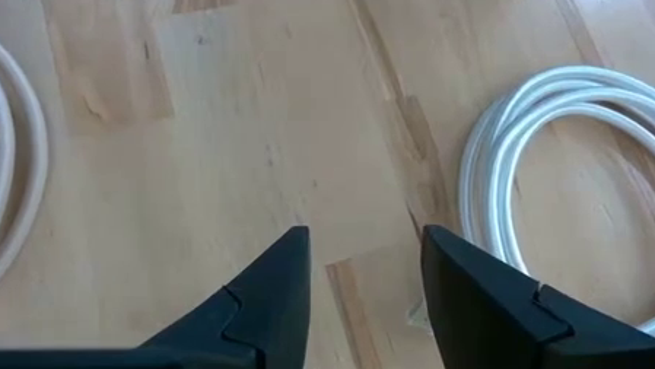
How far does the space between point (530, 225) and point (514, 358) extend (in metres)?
0.163

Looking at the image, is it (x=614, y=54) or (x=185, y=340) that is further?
(x=614, y=54)

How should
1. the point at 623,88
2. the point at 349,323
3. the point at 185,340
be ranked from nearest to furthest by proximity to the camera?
the point at 185,340
the point at 349,323
the point at 623,88

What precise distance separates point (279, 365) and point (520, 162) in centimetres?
19.2

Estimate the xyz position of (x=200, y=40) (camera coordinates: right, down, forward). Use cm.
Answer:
(-5.8, -6.6, 21.6)

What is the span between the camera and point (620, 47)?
0.831 ft

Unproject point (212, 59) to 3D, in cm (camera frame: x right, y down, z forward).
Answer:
(-5.2, -5.7, 21.5)

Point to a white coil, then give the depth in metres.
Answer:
(611, 188), 0.232 metres

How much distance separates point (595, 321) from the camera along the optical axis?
6.6 centimetres

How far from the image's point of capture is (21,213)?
186mm

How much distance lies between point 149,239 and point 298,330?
0.418ft

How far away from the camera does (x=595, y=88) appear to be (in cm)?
22.3

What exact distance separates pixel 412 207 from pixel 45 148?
6.14 inches

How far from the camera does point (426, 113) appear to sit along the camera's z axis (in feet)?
0.740

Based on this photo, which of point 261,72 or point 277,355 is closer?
point 277,355

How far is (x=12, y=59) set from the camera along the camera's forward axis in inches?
7.63

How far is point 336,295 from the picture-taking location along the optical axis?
19.9 cm

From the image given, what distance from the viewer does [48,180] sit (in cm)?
19.2
